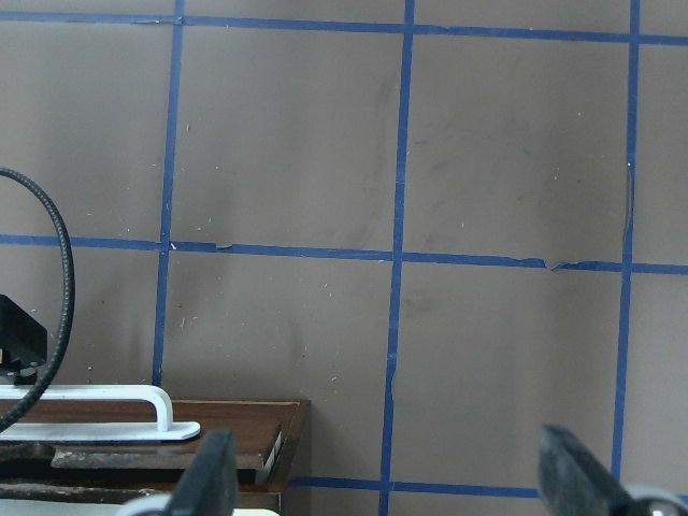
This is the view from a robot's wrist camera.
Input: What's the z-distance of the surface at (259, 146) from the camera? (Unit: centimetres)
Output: Approximately 52.2 centimetres.
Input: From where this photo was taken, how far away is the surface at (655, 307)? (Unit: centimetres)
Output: The surface at (655, 307) sits about 51.4 centimetres away.
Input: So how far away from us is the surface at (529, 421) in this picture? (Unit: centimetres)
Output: Close to 51.6 centimetres.
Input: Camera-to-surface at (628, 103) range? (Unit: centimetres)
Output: The surface at (628, 103) sits about 51.6 centimetres away.
